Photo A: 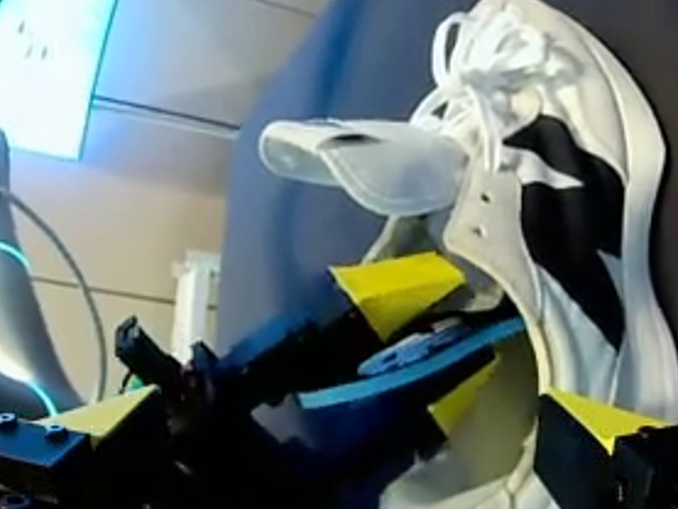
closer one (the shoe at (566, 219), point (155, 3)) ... The shoe at (566, 219).
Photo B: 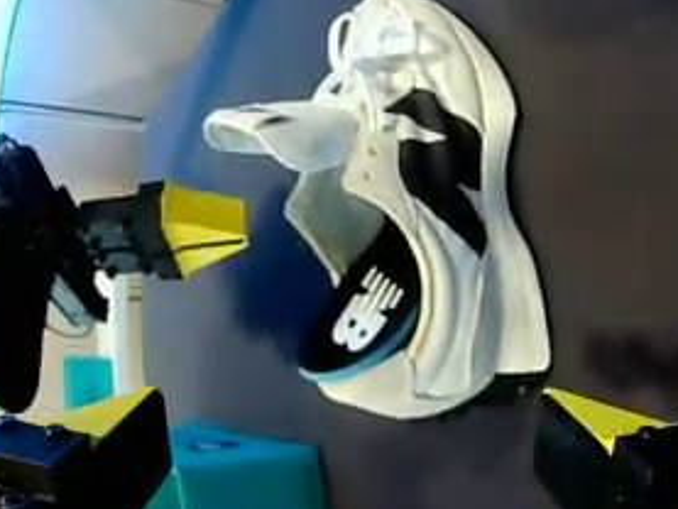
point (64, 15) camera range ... 2081mm.
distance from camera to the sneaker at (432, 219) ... 256mm.
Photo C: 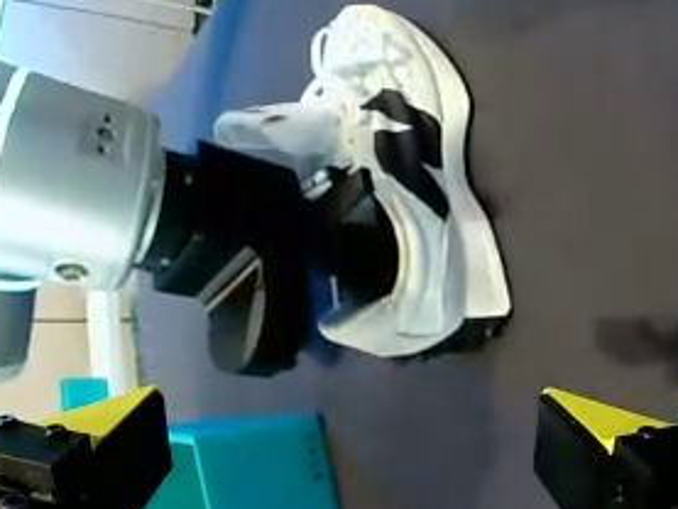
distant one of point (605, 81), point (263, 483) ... Point (263, 483).
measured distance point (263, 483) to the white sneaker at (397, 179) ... 320mm.
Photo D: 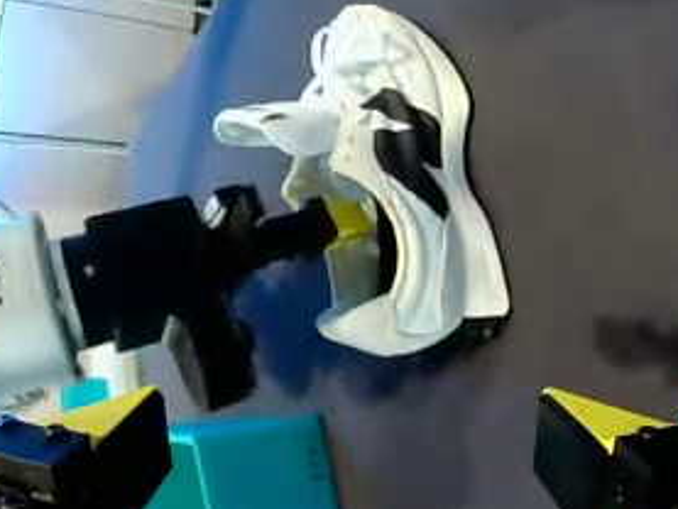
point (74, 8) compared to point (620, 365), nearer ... Point (620, 365).
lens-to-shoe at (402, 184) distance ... 324mm.
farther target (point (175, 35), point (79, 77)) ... Point (175, 35).
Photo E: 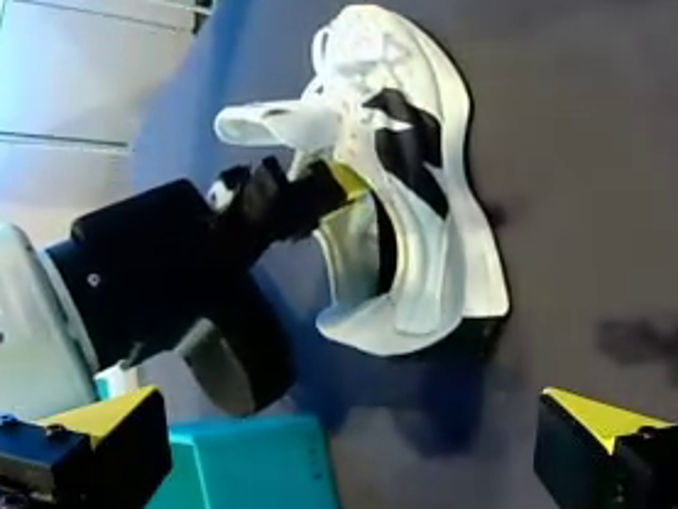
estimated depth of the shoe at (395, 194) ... 316mm.
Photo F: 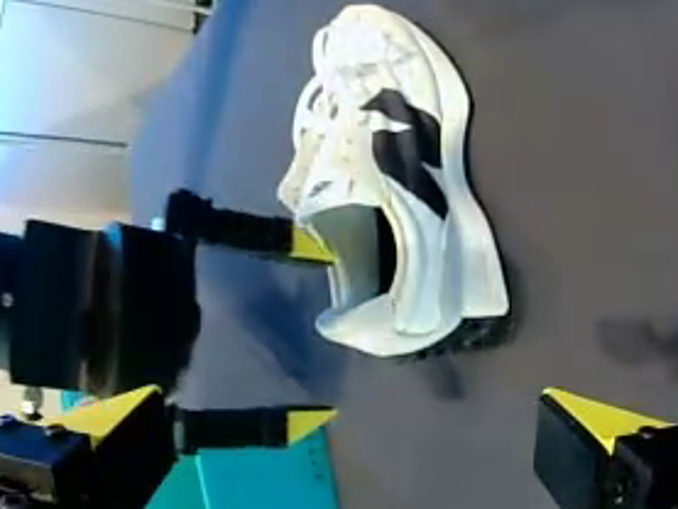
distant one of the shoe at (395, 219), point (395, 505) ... Point (395, 505).
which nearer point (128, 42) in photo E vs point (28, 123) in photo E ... Point (28, 123) in photo E.
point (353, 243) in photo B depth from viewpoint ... 303mm.
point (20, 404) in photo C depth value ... 1884mm.
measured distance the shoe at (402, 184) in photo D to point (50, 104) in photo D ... 2389mm.
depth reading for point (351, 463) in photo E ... 484mm.
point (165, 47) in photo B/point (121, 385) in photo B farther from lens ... Point (165, 47) in photo B.
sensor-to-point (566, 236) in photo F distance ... 307mm.
